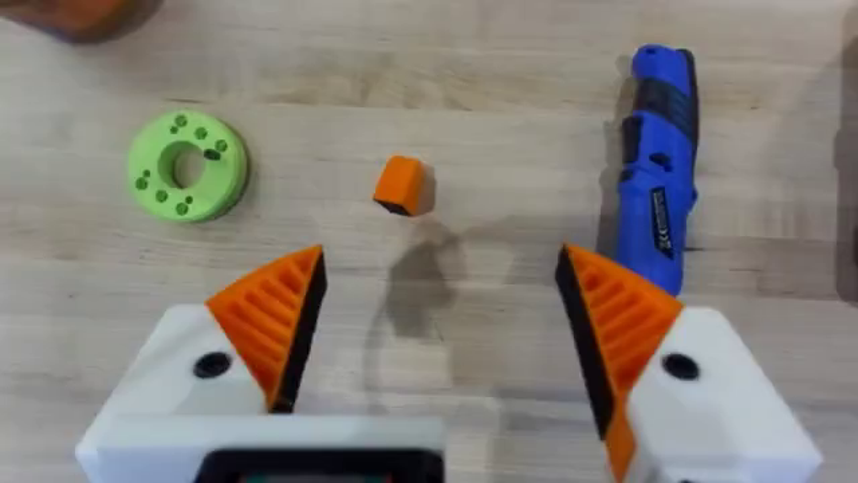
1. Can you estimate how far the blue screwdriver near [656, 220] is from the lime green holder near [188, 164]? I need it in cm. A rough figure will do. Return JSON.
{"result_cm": 36}
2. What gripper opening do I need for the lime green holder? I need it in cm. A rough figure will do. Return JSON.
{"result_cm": 9}
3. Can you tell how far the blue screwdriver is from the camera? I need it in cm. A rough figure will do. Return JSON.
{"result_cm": 34}
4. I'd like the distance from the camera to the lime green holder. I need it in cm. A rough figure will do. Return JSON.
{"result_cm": 40}
